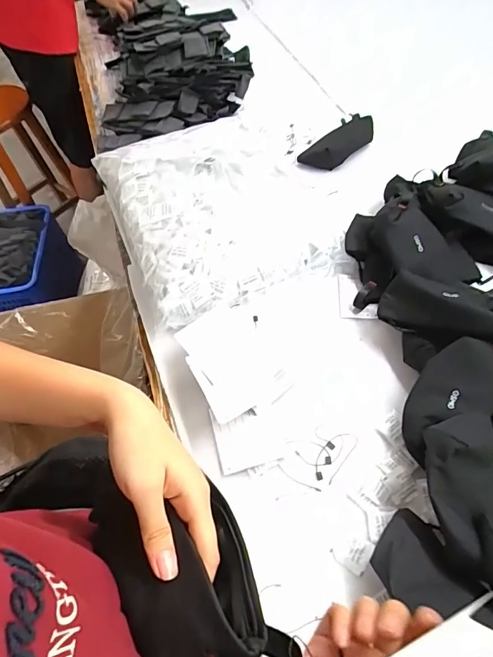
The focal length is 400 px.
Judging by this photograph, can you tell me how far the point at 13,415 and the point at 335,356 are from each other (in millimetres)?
454

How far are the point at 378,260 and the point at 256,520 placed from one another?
0.469 meters

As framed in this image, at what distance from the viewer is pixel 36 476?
0.409m

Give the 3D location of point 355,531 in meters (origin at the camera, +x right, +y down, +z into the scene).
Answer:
(0.132, 0.246, 0.487)

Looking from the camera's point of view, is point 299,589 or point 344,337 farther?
point 344,337

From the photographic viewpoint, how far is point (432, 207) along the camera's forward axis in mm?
684

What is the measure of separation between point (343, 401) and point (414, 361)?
4.59 inches

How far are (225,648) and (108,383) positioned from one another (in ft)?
0.604

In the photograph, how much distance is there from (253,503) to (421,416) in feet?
0.809

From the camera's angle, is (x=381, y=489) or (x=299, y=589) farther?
(x=381, y=489)

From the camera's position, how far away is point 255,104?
39.65 inches

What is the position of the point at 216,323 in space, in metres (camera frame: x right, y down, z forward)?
(-0.046, -0.008, 0.615)

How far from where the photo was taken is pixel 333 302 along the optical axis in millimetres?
681

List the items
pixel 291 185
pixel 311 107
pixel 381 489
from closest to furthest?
pixel 381 489 → pixel 291 185 → pixel 311 107

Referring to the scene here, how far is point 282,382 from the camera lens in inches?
23.86

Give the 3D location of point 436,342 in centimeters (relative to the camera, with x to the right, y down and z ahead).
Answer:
(27.3, 2.1, 57.6)

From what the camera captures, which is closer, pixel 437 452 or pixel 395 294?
pixel 437 452

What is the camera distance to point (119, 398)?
29.5 cm

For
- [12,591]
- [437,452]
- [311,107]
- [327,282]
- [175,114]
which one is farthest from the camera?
[311,107]

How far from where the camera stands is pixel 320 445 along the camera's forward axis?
21.67 inches

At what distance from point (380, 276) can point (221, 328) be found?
0.990 ft

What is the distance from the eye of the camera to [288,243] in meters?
0.687

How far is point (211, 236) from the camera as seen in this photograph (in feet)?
2.153
